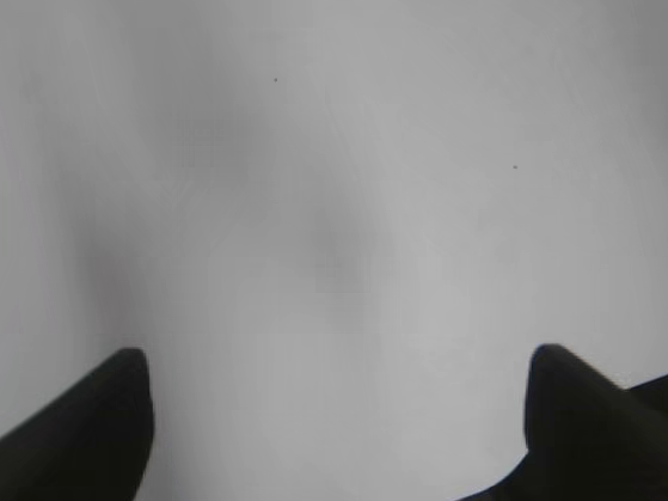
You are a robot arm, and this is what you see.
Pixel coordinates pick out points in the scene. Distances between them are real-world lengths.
line length point [613, 329] to point [100, 239] ... 293 millimeters
viewer distance to point [100, 239] ... 339 millimeters
point [339, 286] camera distance ... 336 millimeters
point [300, 110] z-depth ... 333 millimeters
